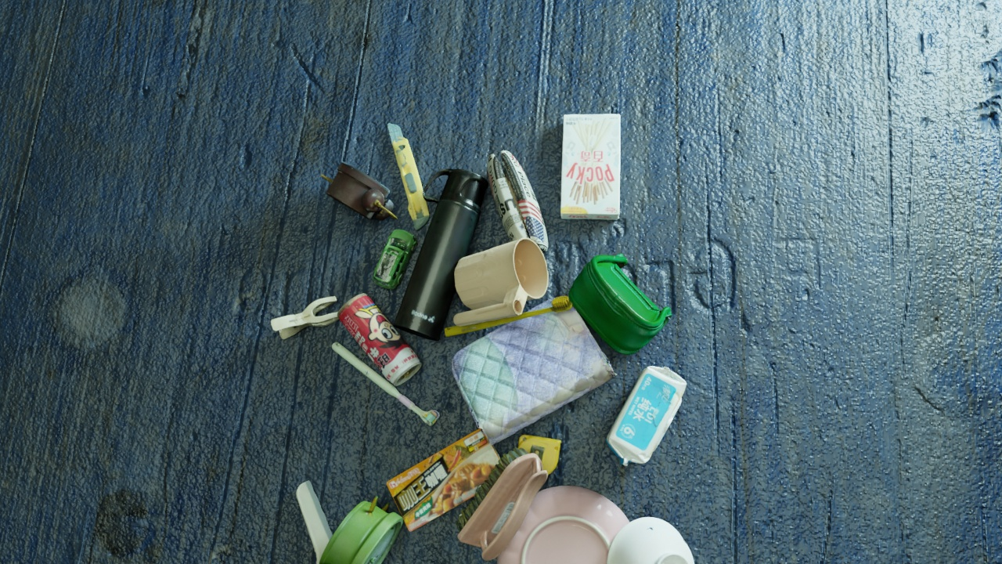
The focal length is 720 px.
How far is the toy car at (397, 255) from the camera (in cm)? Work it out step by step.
Edge pixels: (406, 230), (382, 287)
Real size across the line of sight ≈ 9.1 cm
Size in pixels = √((406 − 382)² + (287 − 230)²) = 62 px
Depth = focal length × real size ÷ size in pixels = 720 × 9.1 ÷ 62 = 105.7 cm
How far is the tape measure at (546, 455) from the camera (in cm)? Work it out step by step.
Edge pixels: (517, 446), (559, 452)
Real size across the line of sight ≈ 5.8 cm
Size in pixels = √((559 − 517)² + (452 − 446)²) = 42 px
Depth = focal length × real size ÷ size in pixels = 720 × 5.8 ÷ 42 = 99.4 cm
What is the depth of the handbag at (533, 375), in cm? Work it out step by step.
Edge pixels: (465, 402), (591, 331)
Real size across the line of sight ≈ 19.5 cm
Size in pixels = √((591 − 465)² + (402 − 331)²) = 145 px
Depth = focal length × real size ÷ size in pixels = 720 × 19.5 ÷ 145 = 96.8 cm
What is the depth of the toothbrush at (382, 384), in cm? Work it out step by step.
Edge pixels: (331, 348), (436, 421)
Real size across the line of sight ≈ 18.2 cm
Size in pixels = √((436 − 331)² + (421 − 348)²) = 128 px
Depth = focal length × real size ÷ size in pixels = 720 × 18.2 ÷ 128 = 102.4 cm
